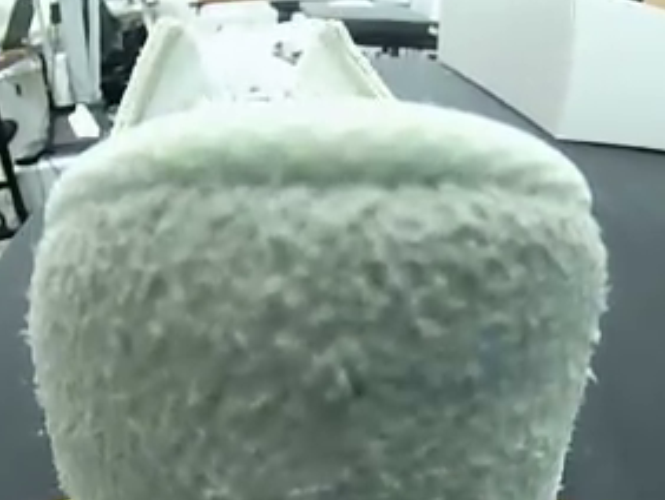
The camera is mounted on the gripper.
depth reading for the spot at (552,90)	0.403 m
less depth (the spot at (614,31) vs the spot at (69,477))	The spot at (69,477)
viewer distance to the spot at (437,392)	0.045 m
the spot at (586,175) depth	0.337 m
